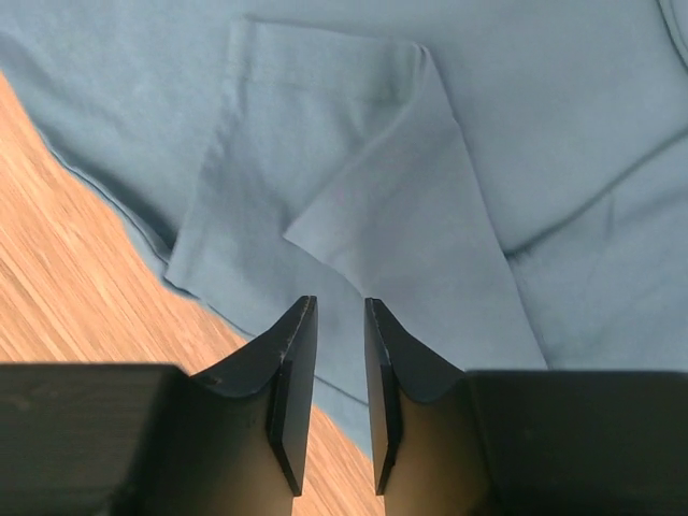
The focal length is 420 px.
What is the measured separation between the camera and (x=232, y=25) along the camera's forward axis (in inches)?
6.90

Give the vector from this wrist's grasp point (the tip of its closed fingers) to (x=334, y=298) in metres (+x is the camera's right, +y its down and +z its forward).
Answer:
(-0.003, 0.002, 0.058)

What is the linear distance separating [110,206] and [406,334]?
161 mm

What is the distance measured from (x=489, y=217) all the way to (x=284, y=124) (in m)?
0.10

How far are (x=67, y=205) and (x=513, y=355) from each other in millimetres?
231

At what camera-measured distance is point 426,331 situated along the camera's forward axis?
21.0 centimetres

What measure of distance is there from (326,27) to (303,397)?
147 millimetres

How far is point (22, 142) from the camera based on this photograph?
0.19 meters

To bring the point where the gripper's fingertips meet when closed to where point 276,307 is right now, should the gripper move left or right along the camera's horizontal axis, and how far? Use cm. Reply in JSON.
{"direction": "left", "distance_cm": 3.2}

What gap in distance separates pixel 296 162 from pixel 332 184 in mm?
19

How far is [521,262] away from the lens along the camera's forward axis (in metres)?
0.20

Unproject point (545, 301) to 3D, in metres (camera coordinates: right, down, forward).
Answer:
(0.096, 0.021, 0.202)

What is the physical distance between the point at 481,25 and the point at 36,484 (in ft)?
0.64

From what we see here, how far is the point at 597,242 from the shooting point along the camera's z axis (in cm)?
19.2

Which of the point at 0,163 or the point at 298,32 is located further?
the point at 0,163

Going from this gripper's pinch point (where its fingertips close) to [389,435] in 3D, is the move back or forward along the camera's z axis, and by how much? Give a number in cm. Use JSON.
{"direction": "back", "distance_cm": 8.6}

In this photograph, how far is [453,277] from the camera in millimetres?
201

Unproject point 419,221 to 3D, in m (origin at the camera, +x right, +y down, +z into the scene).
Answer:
(0.034, -0.016, 0.194)

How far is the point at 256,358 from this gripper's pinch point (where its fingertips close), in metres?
0.06

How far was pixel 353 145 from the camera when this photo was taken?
0.613 ft

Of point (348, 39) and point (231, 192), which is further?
point (231, 192)

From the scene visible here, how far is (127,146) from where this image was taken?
7.54 inches

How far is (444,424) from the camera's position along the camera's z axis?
0.143 feet

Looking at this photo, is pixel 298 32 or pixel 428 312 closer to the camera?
pixel 298 32

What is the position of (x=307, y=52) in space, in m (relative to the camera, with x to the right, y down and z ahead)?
(-0.016, -0.087, 0.177)
